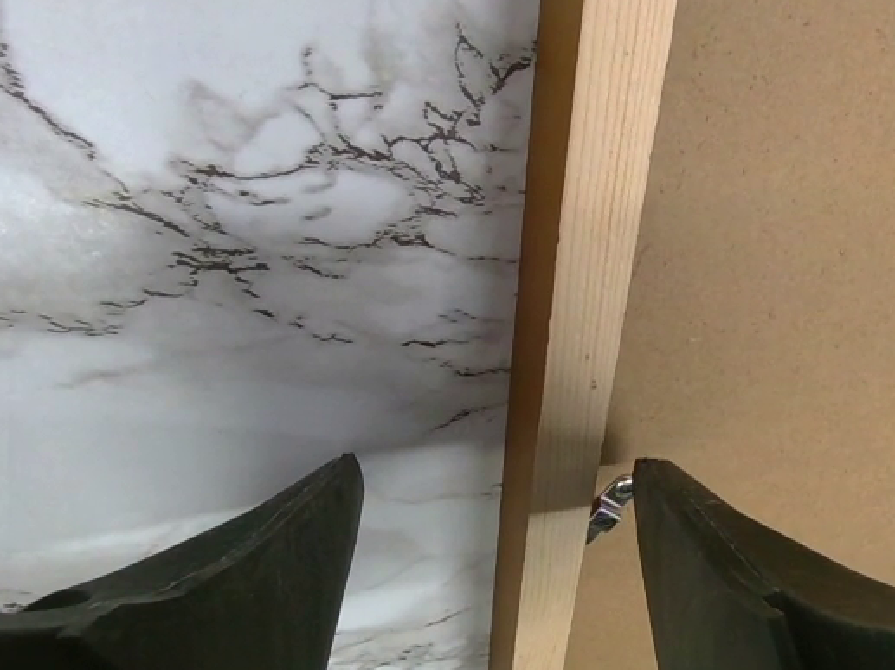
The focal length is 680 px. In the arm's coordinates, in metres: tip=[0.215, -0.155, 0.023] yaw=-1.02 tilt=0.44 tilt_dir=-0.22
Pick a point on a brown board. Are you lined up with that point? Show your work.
Brown board: at (850, 338)
Going straight down, the gripper lands at: (487, 444)
Error right in the picture ≈ 0.093 m
Error up in the picture ≈ 0.016 m
Picture right, in the arm's axes = (cos(yaw), sin(yaw)) = (cos(-1.02), sin(-1.02)) = (0.523, -0.852)
Picture up, in the arm's axes = (-sin(yaw), cos(yaw)) = (0.852, 0.523)
Move = error right * picture right + error up * picture up = 0.093 * (0.523, -0.852) + 0.016 * (0.852, 0.523) = (0.062, -0.071) m
Target = tip + move = (0.215, -0.155) + (0.062, -0.071) = (0.277, -0.226) m
Distance to move = sqrt(0.062^2 + (-0.071)^2) = 0.094 m
Lined up (within 0.02 m)? 0.094 >= 0.02, so no
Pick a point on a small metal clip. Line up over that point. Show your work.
Small metal clip: at (617, 496)
Going straight down, the gripper lands at: (487, 444)
Error right in the picture ≈ 0.032 m
Error up in the picture ≈ -0.019 m
Picture right, in the arm's axes = (cos(yaw), sin(yaw)) = (cos(-1.02), sin(-1.02)) = (0.523, -0.852)
Picture up, in the arm's axes = (-sin(yaw), cos(yaw)) = (0.852, 0.523)
Move = error right * picture right + error up * picture up = 0.032 * (0.523, -0.852) + (-0.019) * (0.852, 0.523) = (0.001, -0.037) m
Target = tip + move = (0.215, -0.155) + (0.001, -0.037) = (0.216, -0.192) m
Distance to move = sqrt(0.001^2 + (-0.037)^2) = 0.037 m
Lined up already (within 0.02 m)? 0.037 >= 0.02, so no
